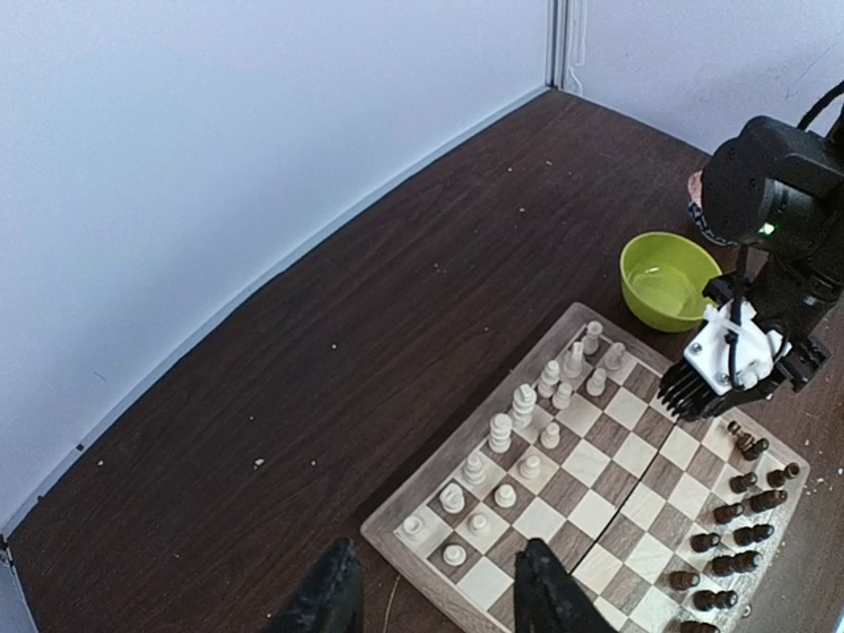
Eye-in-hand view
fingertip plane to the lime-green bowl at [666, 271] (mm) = 360
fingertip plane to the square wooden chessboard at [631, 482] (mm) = 175
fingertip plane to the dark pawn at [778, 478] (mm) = 146
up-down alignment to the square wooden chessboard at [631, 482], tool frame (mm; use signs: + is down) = 153
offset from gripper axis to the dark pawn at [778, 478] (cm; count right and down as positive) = [28.7, 14.4]
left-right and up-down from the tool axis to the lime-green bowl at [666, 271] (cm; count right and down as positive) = [24.6, 3.4]
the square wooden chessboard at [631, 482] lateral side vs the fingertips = right
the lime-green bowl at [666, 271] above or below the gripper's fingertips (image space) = above
